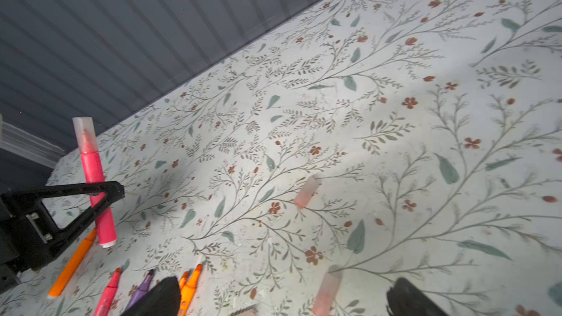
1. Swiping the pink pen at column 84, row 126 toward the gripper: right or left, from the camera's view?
right
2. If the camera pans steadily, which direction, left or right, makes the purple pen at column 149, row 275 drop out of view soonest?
right
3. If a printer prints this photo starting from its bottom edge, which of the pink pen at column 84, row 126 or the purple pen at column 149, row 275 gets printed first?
the purple pen
